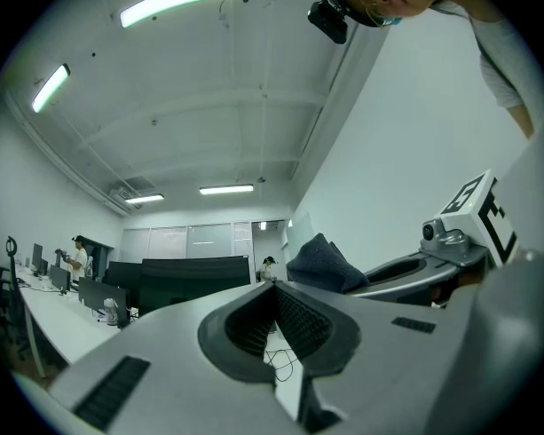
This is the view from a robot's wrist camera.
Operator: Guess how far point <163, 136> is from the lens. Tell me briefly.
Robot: Estimated at 1.98 m.
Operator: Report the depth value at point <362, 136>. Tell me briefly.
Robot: The depth is 1.09 m.
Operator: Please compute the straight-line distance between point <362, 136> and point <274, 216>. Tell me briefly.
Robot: It's about 2.70 m.
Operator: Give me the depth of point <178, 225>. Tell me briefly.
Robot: Roughly 3.11 m from the viewpoint.
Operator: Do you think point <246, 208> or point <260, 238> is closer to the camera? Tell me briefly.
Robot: Point <246, 208> is closer to the camera.
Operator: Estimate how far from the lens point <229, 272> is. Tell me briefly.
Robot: I'd estimate 0.63 m.
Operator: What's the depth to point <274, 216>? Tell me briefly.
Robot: Estimated at 3.52 m.
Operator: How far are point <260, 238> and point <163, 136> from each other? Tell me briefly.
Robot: Looks like 4.06 m.
